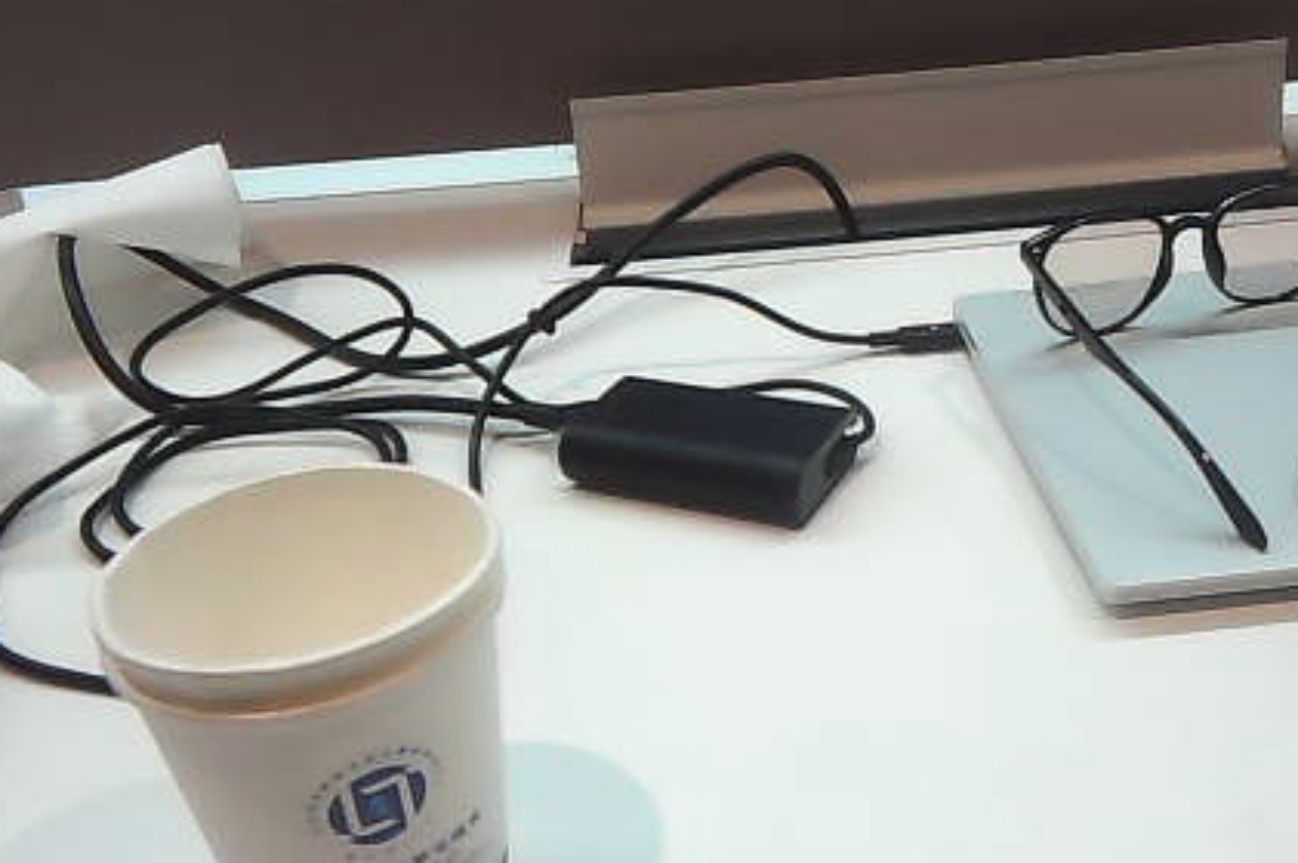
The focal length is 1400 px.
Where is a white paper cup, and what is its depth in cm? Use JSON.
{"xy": [312, 728], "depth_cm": 24.8}
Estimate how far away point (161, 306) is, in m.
0.635
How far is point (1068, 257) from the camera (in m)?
0.628
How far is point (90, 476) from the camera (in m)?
0.506
